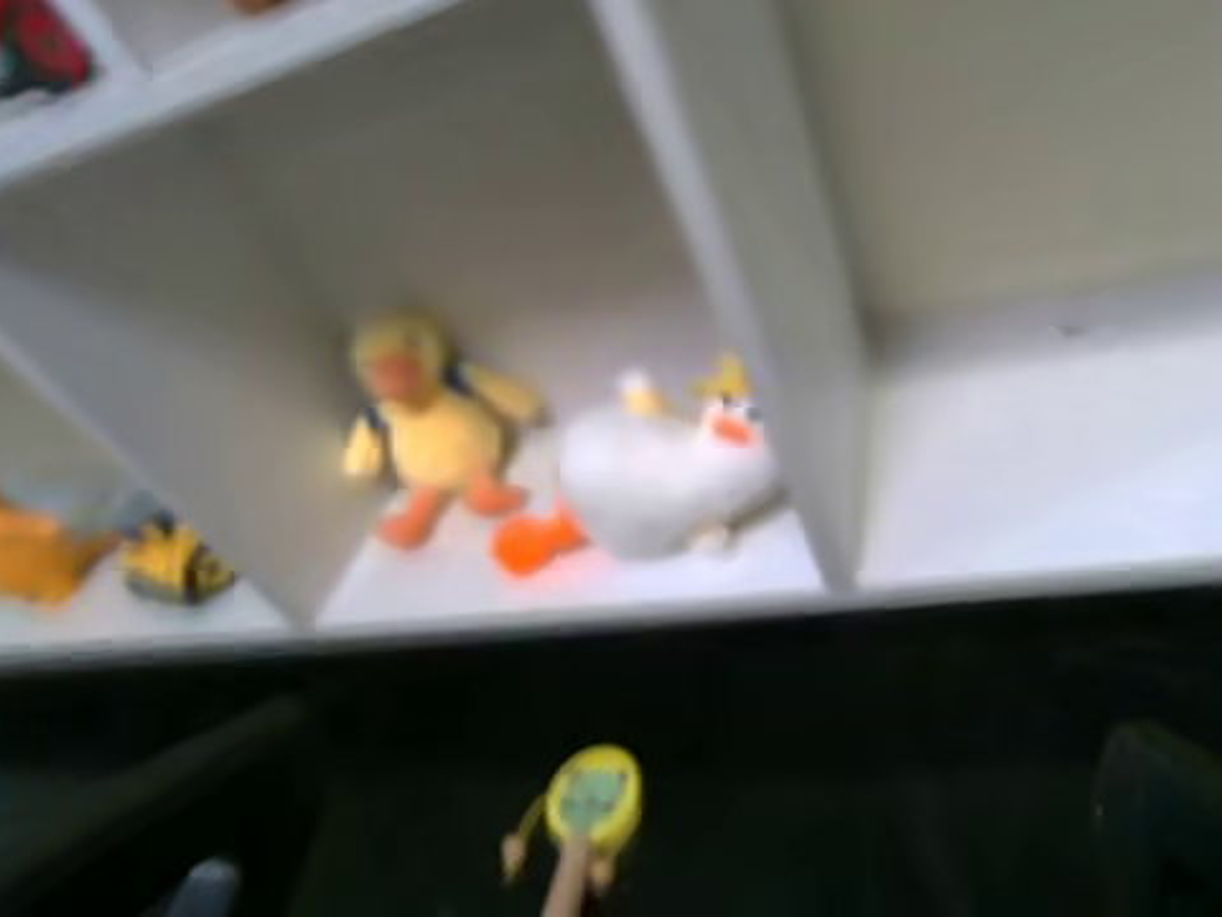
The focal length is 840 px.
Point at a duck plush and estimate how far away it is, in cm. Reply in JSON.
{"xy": [668, 475], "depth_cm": 39.0}
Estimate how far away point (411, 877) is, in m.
0.444
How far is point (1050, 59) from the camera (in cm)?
40.2
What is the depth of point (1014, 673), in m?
0.411
